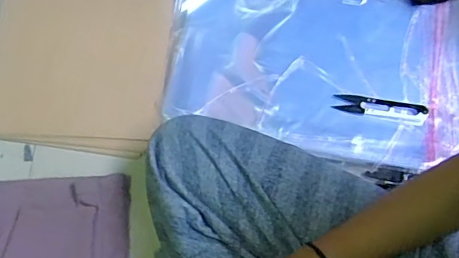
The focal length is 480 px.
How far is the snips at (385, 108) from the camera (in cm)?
63.1
